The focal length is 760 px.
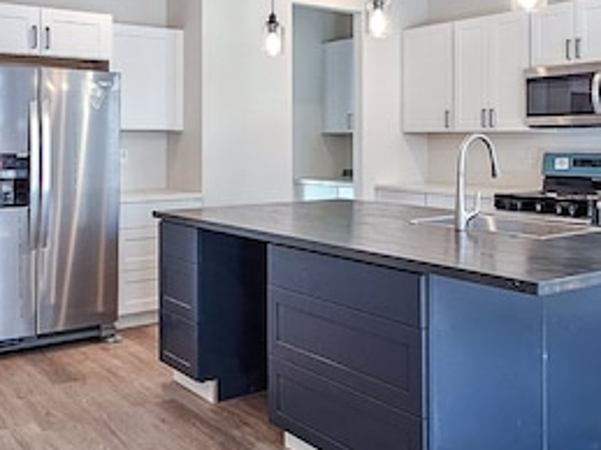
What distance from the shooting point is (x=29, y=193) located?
4.47 meters

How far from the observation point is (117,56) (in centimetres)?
518

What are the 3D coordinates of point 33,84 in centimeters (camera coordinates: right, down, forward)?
(-154, -82, 437)

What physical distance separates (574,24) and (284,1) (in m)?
2.10

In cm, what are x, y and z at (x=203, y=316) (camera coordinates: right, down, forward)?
(-45, 41, 370)

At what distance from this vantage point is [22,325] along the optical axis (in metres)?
4.54

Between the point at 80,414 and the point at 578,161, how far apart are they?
3.51 meters

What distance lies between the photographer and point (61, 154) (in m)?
4.53

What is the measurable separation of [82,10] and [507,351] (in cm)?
395

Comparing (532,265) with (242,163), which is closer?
(532,265)

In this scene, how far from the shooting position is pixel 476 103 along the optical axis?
18.3 ft

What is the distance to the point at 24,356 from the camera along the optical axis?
4.60 meters

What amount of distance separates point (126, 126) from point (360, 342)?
3.15 m

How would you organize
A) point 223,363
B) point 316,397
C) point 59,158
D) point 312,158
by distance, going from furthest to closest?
1. point 312,158
2. point 59,158
3. point 223,363
4. point 316,397

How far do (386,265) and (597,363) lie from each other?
1.05m

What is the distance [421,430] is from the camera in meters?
2.46

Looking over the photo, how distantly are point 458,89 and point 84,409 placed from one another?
3.53m

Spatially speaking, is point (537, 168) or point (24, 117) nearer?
point (24, 117)

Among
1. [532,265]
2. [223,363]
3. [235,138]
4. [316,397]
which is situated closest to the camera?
[532,265]

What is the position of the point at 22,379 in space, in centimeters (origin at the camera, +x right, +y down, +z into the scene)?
(-144, 78, 418)

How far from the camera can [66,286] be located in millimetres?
4677

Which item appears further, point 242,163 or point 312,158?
point 312,158

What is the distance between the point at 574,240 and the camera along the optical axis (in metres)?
2.67
